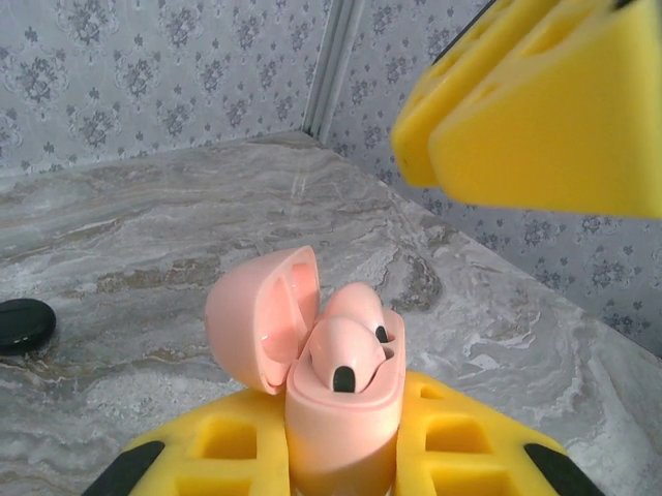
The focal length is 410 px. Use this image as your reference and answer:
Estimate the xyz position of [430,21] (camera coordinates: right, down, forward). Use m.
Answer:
(0.167, -0.373, 0.661)

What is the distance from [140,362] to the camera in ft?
1.078

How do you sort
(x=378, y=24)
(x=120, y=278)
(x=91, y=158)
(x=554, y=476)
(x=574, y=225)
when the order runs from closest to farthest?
(x=554, y=476) < (x=120, y=278) < (x=91, y=158) < (x=574, y=225) < (x=378, y=24)

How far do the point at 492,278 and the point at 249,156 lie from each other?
420mm

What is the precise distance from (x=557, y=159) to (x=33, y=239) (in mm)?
470

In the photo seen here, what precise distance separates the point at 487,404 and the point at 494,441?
0.374 metres

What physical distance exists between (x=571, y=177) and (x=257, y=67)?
0.695 meters

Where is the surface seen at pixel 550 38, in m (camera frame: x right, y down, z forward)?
(0.033, -0.031, 0.060)

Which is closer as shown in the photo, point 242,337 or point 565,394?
point 242,337

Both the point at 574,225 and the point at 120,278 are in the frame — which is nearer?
the point at 120,278

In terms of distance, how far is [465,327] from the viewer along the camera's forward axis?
475 millimetres

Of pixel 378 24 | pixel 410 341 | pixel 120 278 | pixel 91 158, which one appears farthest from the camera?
pixel 378 24

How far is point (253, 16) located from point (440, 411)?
67.2 cm

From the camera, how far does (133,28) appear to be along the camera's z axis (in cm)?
48.9

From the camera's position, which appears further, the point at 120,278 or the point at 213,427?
the point at 120,278

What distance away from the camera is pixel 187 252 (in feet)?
1.461

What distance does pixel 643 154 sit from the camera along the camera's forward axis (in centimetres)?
5.8

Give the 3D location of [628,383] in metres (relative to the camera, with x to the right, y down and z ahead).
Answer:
(0.354, 0.160, 0.475)

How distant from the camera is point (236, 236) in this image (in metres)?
0.492

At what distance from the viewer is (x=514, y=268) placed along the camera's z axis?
0.614 m

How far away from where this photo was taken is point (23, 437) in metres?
0.264

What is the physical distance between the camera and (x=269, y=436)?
0.066m

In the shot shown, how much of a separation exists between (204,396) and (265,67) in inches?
22.03
